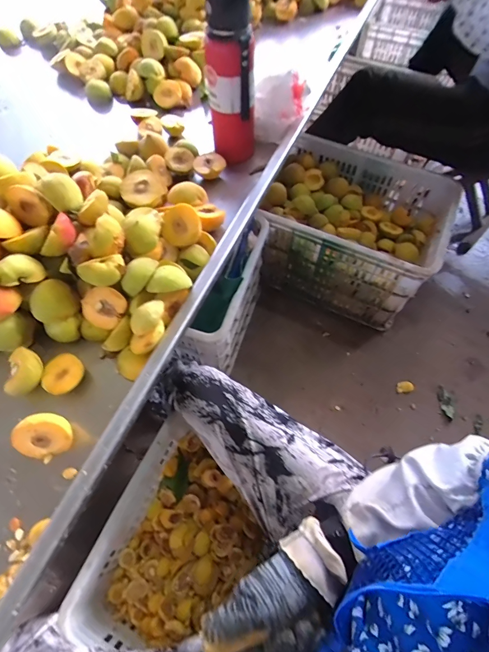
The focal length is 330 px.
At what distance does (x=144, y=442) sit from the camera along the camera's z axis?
0.83m

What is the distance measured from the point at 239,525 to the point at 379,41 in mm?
1775

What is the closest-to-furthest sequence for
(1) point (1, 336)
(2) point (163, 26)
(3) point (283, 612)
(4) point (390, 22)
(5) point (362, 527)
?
(3) point (283, 612), (5) point (362, 527), (1) point (1, 336), (2) point (163, 26), (4) point (390, 22)

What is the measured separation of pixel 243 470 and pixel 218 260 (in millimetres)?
313

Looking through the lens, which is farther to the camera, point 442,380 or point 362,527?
point 442,380

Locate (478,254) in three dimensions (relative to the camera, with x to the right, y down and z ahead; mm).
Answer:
(807, -245, 1154)

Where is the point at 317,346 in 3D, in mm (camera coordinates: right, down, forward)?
(206, 58, 948)

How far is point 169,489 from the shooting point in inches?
23.75

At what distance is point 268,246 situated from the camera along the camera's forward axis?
36.10 inches

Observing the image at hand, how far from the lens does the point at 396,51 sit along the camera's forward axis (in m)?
1.31

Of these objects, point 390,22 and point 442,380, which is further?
point 390,22

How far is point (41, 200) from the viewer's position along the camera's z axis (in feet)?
1.56

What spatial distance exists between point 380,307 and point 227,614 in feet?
2.56

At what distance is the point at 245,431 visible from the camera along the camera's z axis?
17.44 inches

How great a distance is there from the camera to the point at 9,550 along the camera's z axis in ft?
1.25

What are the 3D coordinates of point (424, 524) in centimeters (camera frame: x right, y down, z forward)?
(16.9, 18.7, 31.2)

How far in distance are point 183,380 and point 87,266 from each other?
0.20 meters

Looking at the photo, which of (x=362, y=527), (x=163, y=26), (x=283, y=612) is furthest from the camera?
(x=163, y=26)

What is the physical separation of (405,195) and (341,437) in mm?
751

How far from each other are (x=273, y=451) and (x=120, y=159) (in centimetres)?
61.0

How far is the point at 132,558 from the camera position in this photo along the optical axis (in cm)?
56.3

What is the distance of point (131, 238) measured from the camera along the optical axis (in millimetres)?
485
